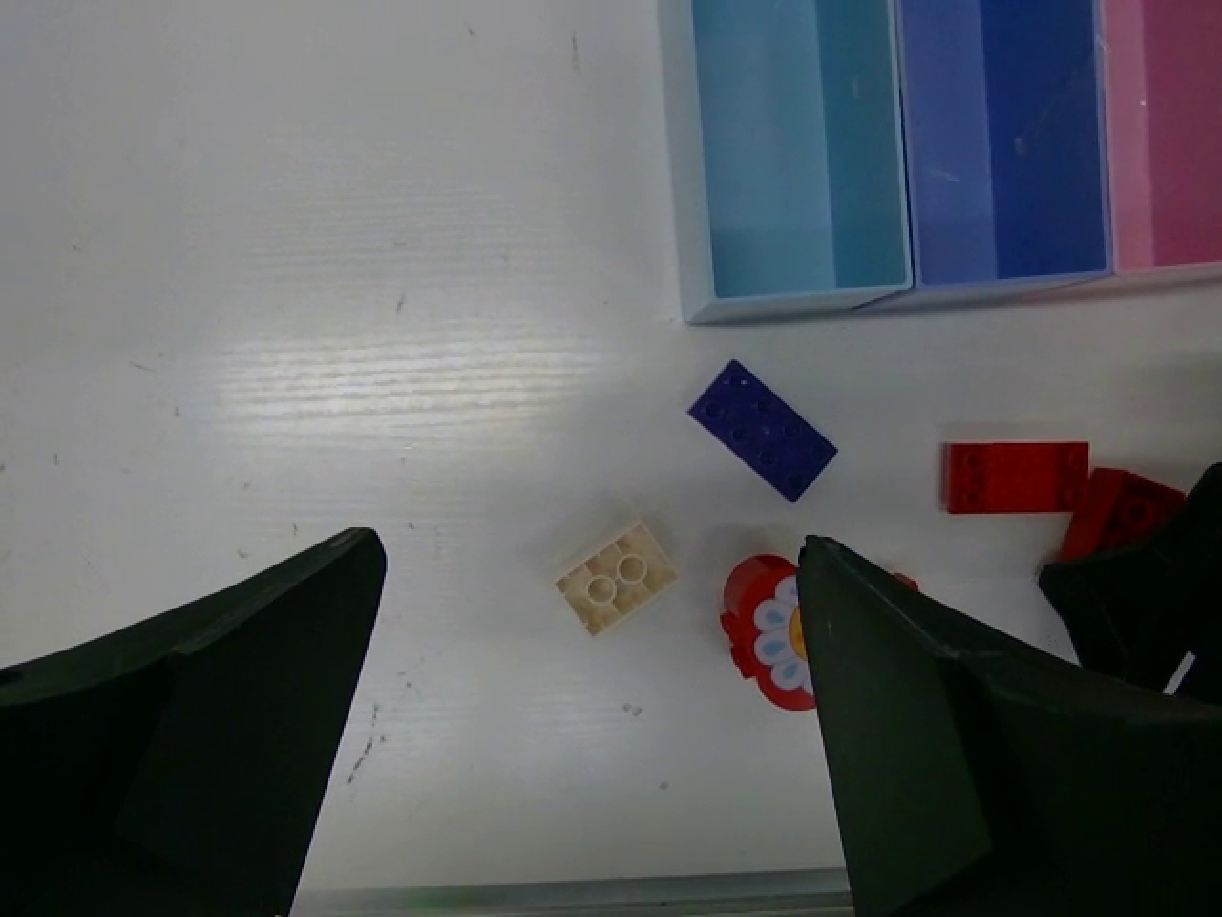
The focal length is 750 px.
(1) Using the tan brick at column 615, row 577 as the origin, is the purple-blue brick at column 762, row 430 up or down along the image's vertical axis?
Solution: Up.
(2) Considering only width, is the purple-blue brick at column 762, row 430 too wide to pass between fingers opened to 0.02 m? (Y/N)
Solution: Y.
